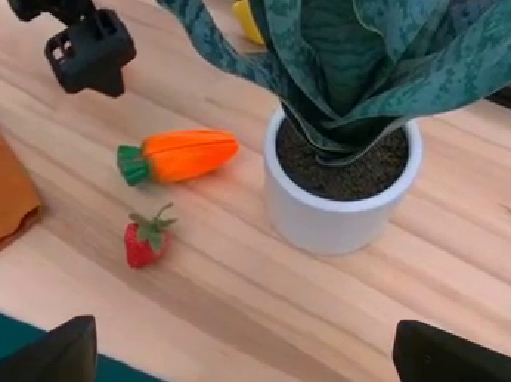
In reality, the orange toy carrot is 1.4 inches wide.
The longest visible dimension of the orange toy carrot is 3.6 inches.
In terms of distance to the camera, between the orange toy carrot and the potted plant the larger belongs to the orange toy carrot.
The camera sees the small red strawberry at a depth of 13.5 inches.
